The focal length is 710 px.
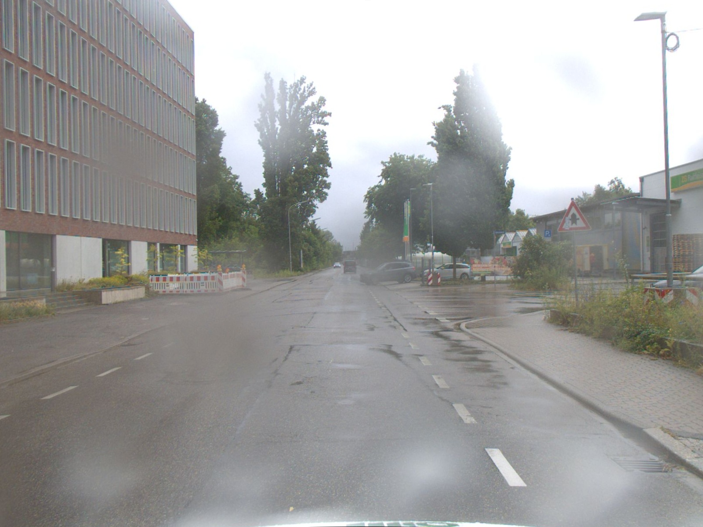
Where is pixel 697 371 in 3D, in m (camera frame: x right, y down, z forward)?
(4.55, 1.36, 9.26)

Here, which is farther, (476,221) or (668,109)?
(476,221)

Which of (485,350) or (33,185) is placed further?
(33,185)

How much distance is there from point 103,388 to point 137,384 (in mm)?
500

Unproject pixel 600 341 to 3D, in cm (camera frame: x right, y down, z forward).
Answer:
(464, 139, 1313)

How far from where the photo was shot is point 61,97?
37252 mm

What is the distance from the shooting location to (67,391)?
10162 millimetres

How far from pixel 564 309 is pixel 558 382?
7486mm

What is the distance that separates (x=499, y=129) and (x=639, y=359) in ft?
130

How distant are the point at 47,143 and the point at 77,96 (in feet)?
15.7

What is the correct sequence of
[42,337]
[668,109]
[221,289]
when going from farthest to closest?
[221,289]
[42,337]
[668,109]

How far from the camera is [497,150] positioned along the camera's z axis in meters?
47.4

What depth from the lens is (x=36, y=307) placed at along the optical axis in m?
24.6

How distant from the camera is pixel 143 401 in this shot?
28.6 feet

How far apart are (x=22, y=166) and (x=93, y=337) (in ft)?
57.5

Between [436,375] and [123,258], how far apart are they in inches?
1324

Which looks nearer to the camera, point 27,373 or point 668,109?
point 27,373

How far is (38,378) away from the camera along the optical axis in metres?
12.1

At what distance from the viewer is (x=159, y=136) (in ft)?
175

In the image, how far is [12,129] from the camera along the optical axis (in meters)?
32.5

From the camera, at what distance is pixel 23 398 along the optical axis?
9.50 m

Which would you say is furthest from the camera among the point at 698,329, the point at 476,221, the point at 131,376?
the point at 476,221

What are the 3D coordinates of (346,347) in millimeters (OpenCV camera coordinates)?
(-92, 1552, 13799)
